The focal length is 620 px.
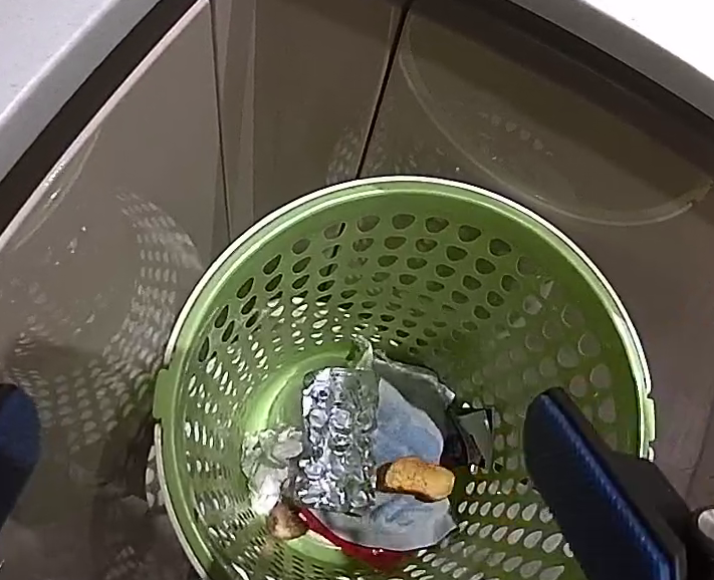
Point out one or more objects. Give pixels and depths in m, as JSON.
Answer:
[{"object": "green perforated bin", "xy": [492, 282], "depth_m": 0.408}, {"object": "red scrap", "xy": [350, 548], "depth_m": 0.478}, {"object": "pale blue wad", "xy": [408, 433], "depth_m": 0.508}]

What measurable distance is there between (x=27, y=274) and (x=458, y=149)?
234 mm

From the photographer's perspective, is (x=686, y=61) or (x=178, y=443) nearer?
(x=686, y=61)

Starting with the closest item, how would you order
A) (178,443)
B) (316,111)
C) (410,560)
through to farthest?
(178,443) < (316,111) < (410,560)

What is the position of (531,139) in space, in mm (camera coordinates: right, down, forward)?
(92, -76, 306)

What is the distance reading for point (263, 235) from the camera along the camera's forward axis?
1.060 feet

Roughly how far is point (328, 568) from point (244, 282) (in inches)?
10.99

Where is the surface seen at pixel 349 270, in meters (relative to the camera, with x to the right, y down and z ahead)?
(-0.005, -0.013, 0.421)

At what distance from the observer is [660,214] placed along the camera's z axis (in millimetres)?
305

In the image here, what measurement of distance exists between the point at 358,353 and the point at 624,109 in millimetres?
332

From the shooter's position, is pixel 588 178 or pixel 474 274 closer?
pixel 588 178

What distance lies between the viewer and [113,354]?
1.179 ft

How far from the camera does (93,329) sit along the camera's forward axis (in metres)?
0.32

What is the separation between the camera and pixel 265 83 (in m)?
0.36

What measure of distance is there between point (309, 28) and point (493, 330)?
253mm

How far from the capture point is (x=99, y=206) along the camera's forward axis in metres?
0.26

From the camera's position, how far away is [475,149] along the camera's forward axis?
333 mm

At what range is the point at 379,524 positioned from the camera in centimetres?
47.7
